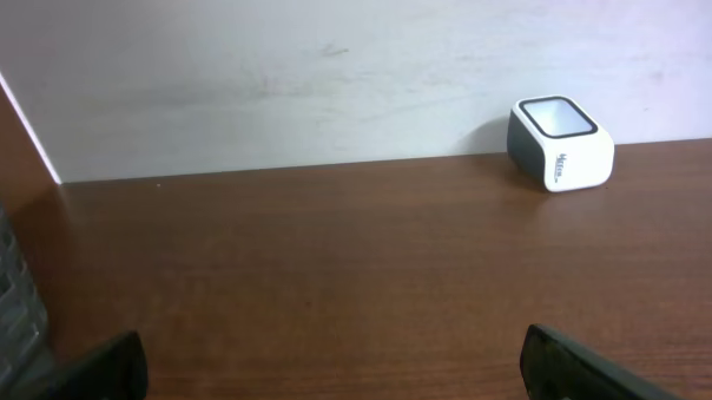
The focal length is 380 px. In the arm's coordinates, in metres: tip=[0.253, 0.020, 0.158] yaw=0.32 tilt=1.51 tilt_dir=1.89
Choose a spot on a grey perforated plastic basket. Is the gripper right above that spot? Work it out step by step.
Grey perforated plastic basket: pixel (0, 307)
Where the gripper would land: below the image
Gap right in the image ≈ -0.238 m
Gap up in the image ≈ 0.126 m
Image right, in the arm's axes = (cos(yaw), sin(yaw)) = (cos(0.32), sin(0.32)) = (0.949, 0.315)
Image up, in the arm's axes = (-sin(yaw), cos(yaw)) = (-0.315, 0.949)
Move = gap right × image right + gap up × image up = -0.238 × (0.949, 0.315) + 0.126 × (-0.315, 0.949) = (-0.266, 0.045) m
Target = tip + move = (0.253, 0.020) + (-0.266, 0.045) = (-0.013, 0.065) m
Distance to move = √((-0.266)² + 0.045²) = 0.270 m
Lined up (within 0.02 m)? 0.270 ≥ 0.02, so no
